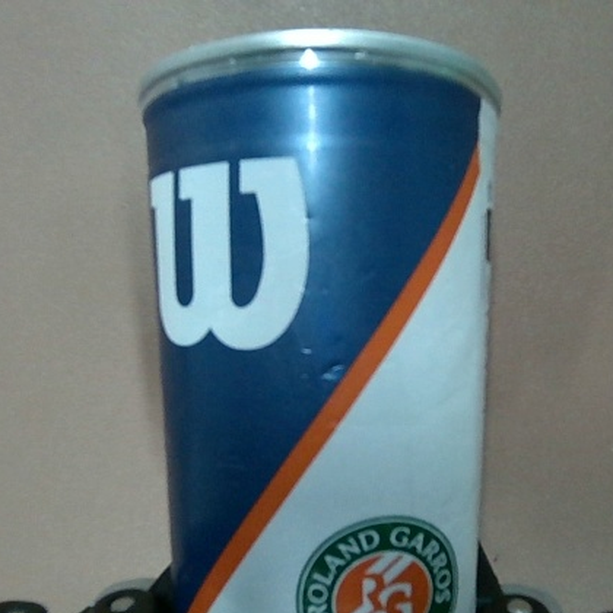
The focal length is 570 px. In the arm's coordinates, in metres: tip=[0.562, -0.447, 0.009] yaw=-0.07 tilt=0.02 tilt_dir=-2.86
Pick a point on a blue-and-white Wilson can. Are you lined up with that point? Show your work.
Blue-and-white Wilson can: at (326, 365)
Where the gripper would land: (341, 553)
Offset right in the image ≈ 0.006 m (as if seen from straight overhead; perspective puts the point's pixel left of the landing spot)
Offset up in the image ≈ 0.068 m
Image right, in the arm's axes = (cos(yaw), sin(yaw)) = (cos(-0.07), sin(-0.07)) = (0.998, -0.070)
Image up, in the arm's axes = (-sin(yaw), cos(yaw)) = (0.070, 0.998)
Move = offset right × image right + offset up × image up = 0.006 × (0.998, -0.070) + 0.068 × (0.070, 0.998) = (0.011, 0.067) m
Target = tip + move = (0.562, -0.447) + (0.011, 0.067) = (0.573, -0.380) m
Distance to move = √(0.011² + 0.067²) = 0.068 m
Lined up (within 0.02 m)? 0.068 ≥ 0.02, so no
